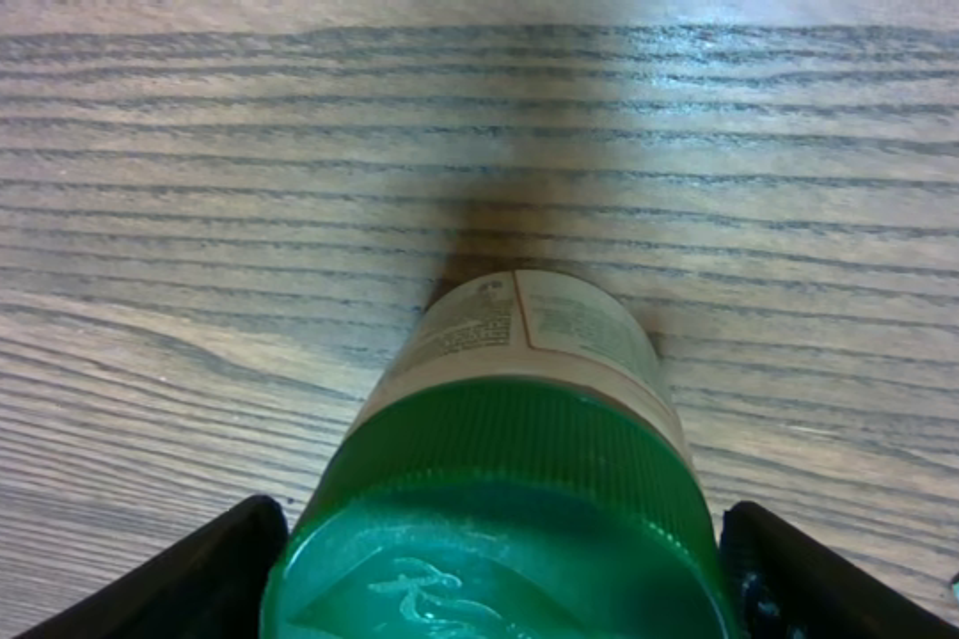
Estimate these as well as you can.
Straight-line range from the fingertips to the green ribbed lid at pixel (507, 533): 2.9 centimetres.
